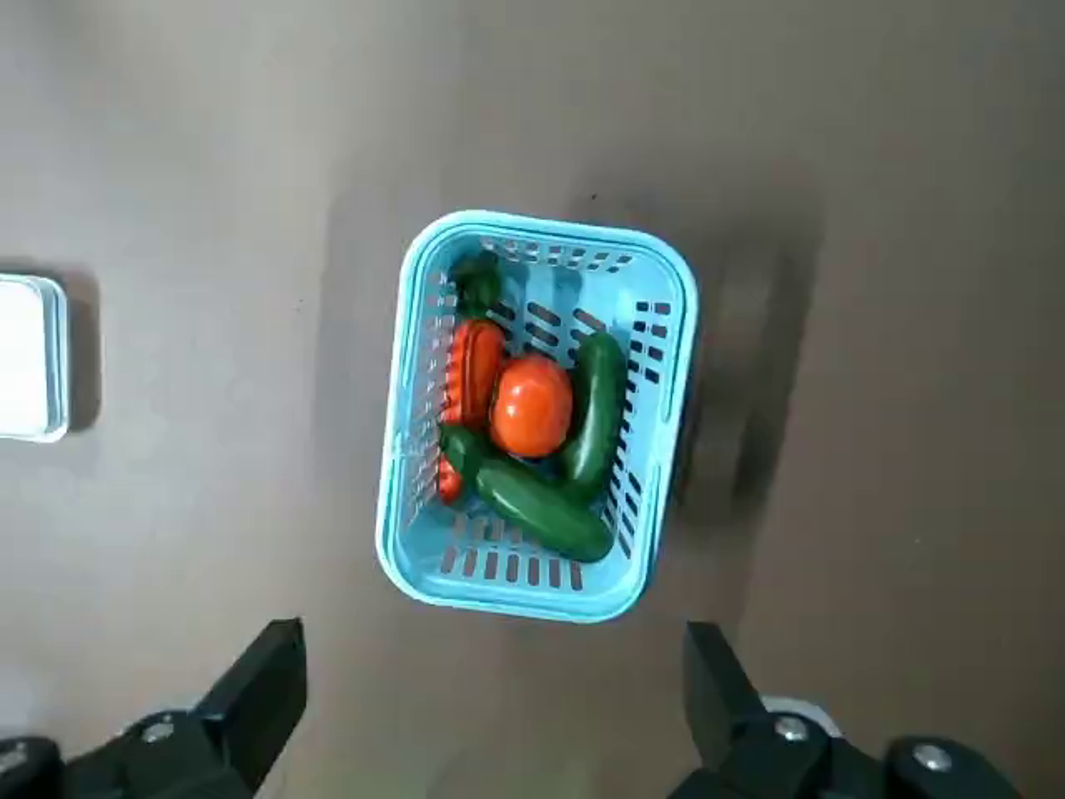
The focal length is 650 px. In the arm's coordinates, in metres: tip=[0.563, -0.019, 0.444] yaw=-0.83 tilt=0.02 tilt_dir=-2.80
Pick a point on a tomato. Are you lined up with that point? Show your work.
Tomato: pixel (533, 408)
Where the gripper would land: (529, 408)
Error right in the image ≈ 0.003 m
Error up in the image ≈ 0.000 m
Image right, in the arm's axes = (cos(yaw), sin(yaw)) = (cos(-0.83), sin(-0.83)) = (0.675, -0.738)
Image up, in the arm's axes = (-sin(yaw), cos(yaw)) = (0.738, 0.675)
Move = error right * image right + error up * image up = 0.003 * (0.675, -0.738) + 0.000 * (0.738, 0.675) = (0.002, -0.002) m
New position = tip + move = (0.563, -0.019) + (0.002, -0.002) = (0.565, -0.021) m
Distance to move = sqrt(0.002^2 + (-0.002)^2) = 0.003 m
Lined up (within 0.02 m)? 0.003 < 0.02, so yes
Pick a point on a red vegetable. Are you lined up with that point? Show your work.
Red vegetable: pixel (470, 377)
Where the gripper would land: (529, 408)
Error right in the image ≈ -0.051 m
Error up in the image ≈ 0.023 m
Image right, in the arm's axes = (cos(yaw), sin(yaw)) = (cos(-0.83), sin(-0.83)) = (0.675, -0.738)
Image up, in the arm's axes = (-sin(yaw), cos(yaw)) = (0.738, 0.675)
Move = error right * image right + error up * image up = -0.051 * (0.675, -0.738) + 0.023 * (0.738, 0.675) = (-0.017, 0.053) m
New position = tip + move = (0.563, -0.019) + (-0.017, 0.053) = (0.546, 0.034) m
Distance to move = sqrt((-0.017)^2 + 0.053^2) = 0.056 m
Lined up (within 0.02 m)? 0.056 >= 0.02, so no
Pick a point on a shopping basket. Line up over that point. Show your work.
Shopping basket: pixel (536, 591)
Where the gripper would land: (529, 408)
Error right in the image ≈ 0.004 m
Error up in the image ≈ -0.126 m
Image right, in the arm's axes = (cos(yaw), sin(yaw)) = (cos(-0.83), sin(-0.83)) = (0.675, -0.738)
Image up, in the arm's axes = (-sin(yaw), cos(yaw)) = (0.738, 0.675)
Move = error right * image right + error up * image up = 0.004 * (0.675, -0.738) + (-0.126) * (0.738, 0.675) = (-0.090, -0.088) m
New position = tip + move = (0.563, -0.019) + (-0.090, -0.088) = (0.473, -0.107) m
Distance to move = sqrt((-0.090)^2 + (-0.088)^2) = 0.126 m
Lined up already (within 0.02 m)? 0.126 >= 0.02, so no
